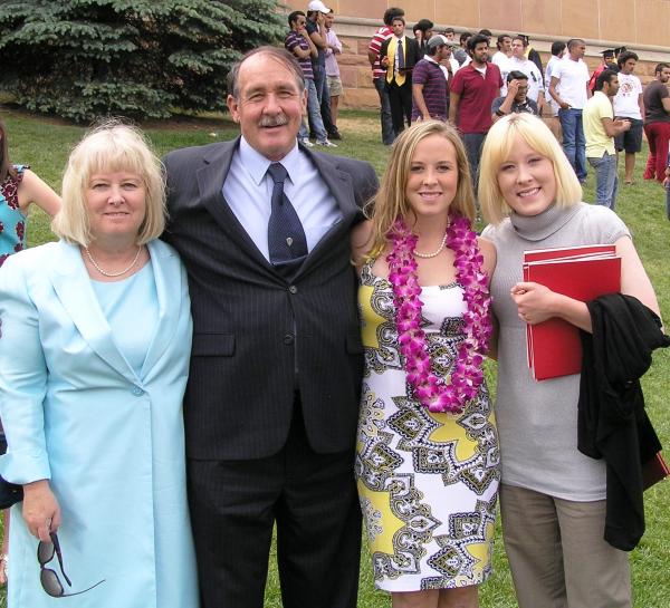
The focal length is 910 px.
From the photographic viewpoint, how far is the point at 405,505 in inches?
126

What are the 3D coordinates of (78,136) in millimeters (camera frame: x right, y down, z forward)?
(-3326, -2174, 11805)

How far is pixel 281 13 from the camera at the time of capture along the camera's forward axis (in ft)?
47.4

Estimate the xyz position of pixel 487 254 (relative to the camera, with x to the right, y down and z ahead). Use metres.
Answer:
(0.55, -0.18, 3.29)

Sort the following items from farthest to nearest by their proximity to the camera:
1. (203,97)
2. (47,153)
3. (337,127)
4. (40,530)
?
(337,127)
(203,97)
(47,153)
(40,530)

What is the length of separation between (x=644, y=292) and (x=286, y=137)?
1348 mm

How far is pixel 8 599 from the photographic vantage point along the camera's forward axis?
3.09 meters

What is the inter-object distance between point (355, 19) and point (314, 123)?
6.69 metres

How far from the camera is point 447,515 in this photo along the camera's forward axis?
3193 mm

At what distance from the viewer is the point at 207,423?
3143mm

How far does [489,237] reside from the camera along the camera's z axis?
11.0ft

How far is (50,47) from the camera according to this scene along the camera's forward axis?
12453mm

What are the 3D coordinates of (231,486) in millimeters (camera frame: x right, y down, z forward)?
(-358, 636, 3156)

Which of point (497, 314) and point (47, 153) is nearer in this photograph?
point (497, 314)

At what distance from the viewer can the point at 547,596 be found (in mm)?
3258

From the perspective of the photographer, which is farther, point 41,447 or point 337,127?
point 337,127

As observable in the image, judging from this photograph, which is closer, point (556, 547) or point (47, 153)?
point (556, 547)

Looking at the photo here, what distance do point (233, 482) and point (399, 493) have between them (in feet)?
1.90

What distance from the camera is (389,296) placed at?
10.4 ft

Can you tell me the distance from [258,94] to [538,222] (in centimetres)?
109

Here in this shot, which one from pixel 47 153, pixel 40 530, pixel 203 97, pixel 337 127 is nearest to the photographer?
pixel 40 530

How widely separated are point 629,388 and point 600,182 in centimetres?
887

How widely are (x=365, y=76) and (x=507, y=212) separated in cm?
1673
